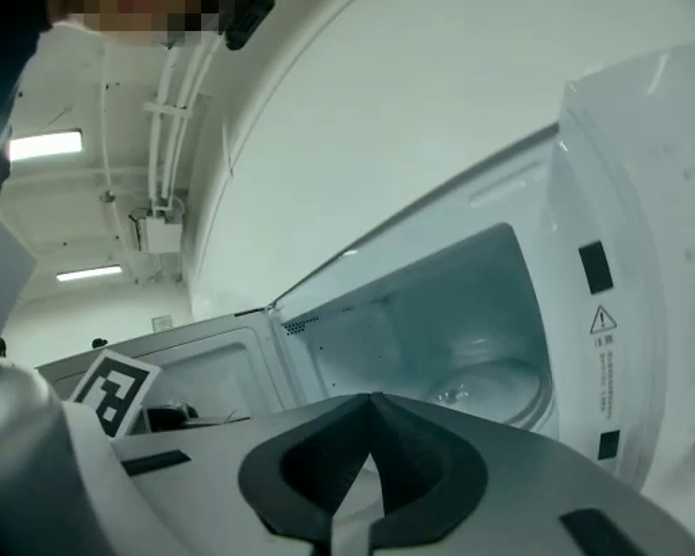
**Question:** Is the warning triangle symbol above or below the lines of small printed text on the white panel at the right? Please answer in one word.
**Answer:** Above

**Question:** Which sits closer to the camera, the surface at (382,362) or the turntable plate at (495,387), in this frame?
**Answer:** the turntable plate at (495,387)

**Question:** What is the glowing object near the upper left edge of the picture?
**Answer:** A ceiling light

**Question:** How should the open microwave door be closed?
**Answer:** Push it gently until it latches

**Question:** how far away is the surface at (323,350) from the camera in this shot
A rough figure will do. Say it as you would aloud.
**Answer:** three hundred eight millimetres

